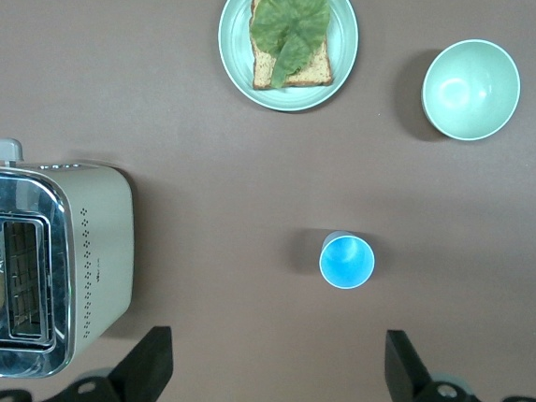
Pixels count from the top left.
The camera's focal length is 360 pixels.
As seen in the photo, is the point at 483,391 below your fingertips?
yes

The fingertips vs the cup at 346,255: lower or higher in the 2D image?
lower

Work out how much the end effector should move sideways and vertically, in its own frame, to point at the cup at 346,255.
right: 81 millimeters / down: 44 millimeters

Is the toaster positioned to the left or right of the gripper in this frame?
left

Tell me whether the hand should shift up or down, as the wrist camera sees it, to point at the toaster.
up

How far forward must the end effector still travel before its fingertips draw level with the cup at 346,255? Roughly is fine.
418 millimeters

